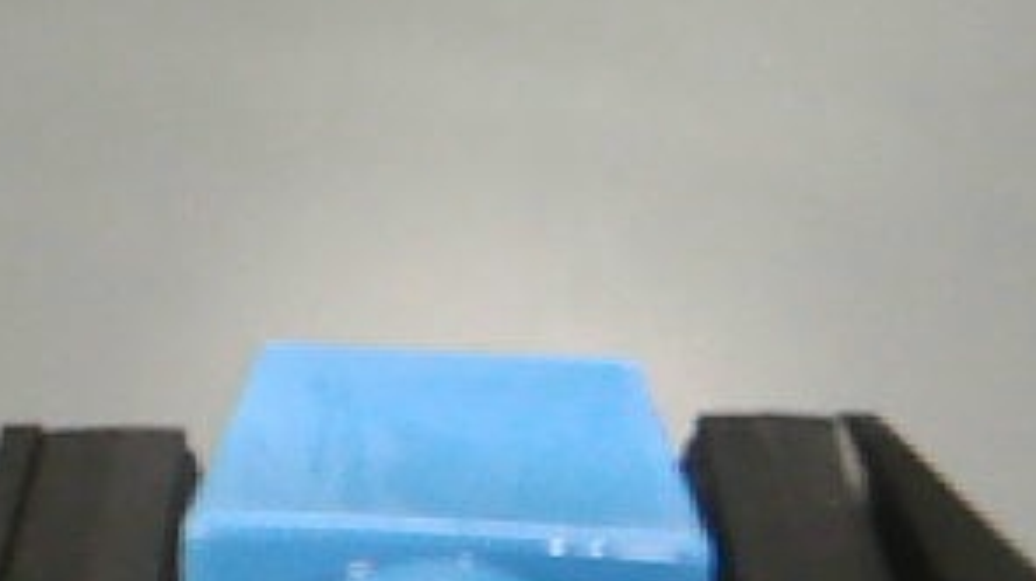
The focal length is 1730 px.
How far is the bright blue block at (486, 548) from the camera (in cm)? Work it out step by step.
Actual span ≈ 3.5 cm
Endpoints: (189, 513), (710, 576)
Apparent span = √((710 - 189)² + (576 - 513)²) = 525 px
Distance = focal length · actual span / apparent span = 1730 · 3.5 / 525 = 11.5 cm
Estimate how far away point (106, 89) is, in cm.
152.9
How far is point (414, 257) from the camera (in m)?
1.422
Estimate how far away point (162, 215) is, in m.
1.444
